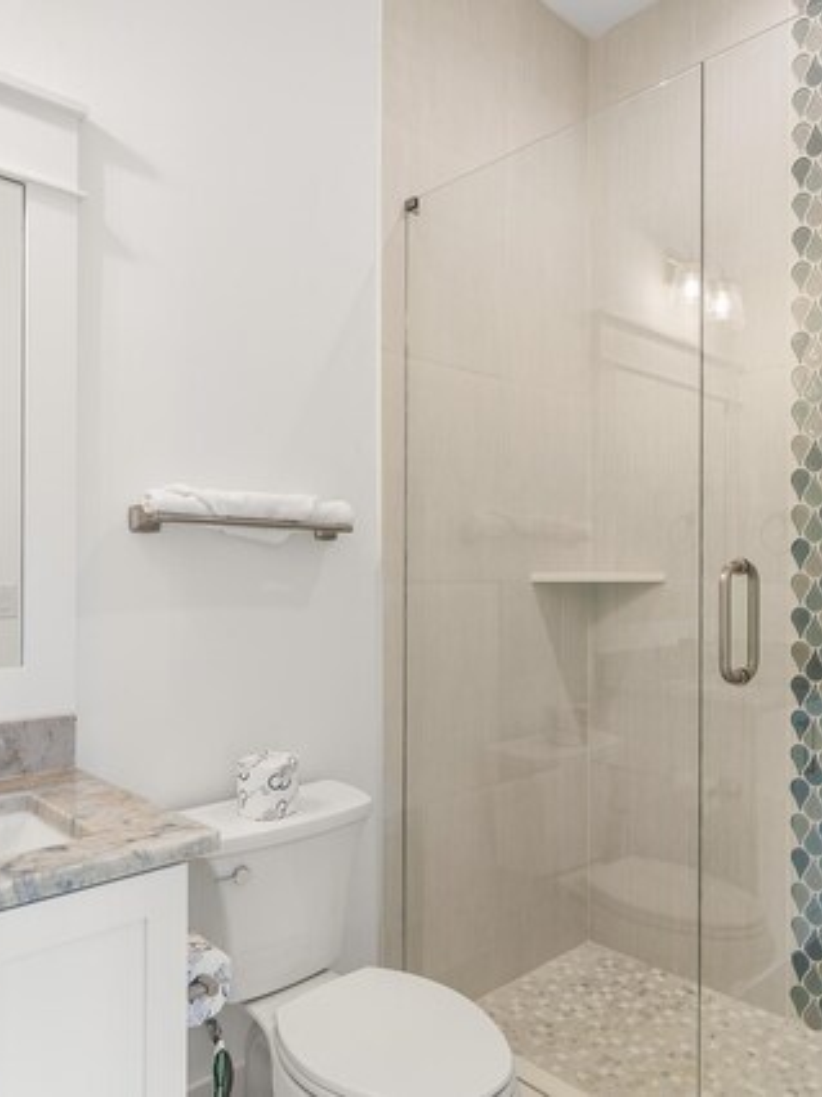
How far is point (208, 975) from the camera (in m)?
1.361
